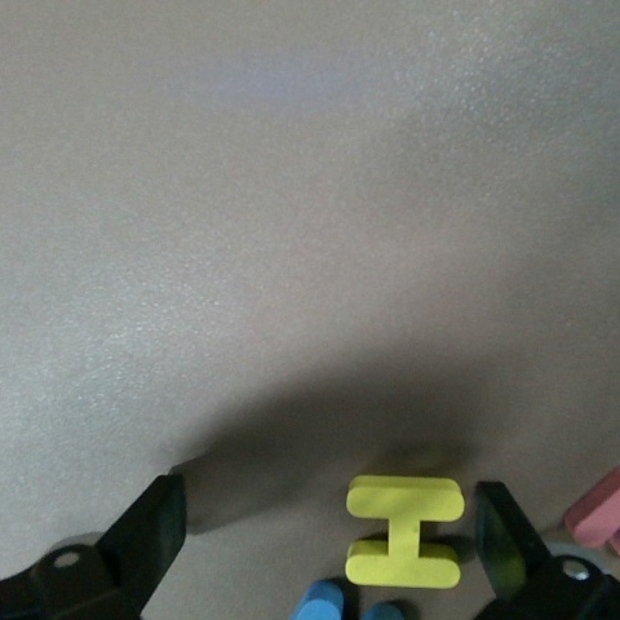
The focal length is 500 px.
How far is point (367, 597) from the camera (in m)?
0.148
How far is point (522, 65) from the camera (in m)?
0.123
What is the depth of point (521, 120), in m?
0.125
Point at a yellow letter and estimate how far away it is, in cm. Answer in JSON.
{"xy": [404, 547], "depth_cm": 13.6}
